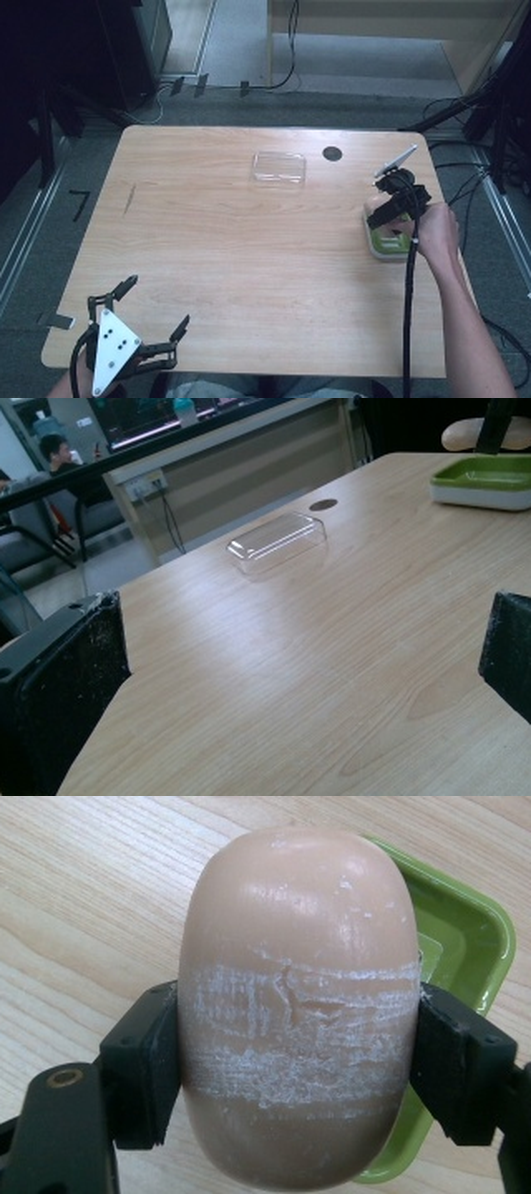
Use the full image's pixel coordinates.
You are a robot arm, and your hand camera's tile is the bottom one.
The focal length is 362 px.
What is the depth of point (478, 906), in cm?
14.8
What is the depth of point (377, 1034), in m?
0.07
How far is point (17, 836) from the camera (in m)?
0.17
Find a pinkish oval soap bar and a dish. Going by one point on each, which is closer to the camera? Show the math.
Pinkish oval soap bar: pixel (298, 1012), depth ≈ 7.1 cm
Dish: pixel (463, 937), depth ≈ 16.4 cm
Compare the depths: 7.1 < 16.4
Closer: pinkish oval soap bar
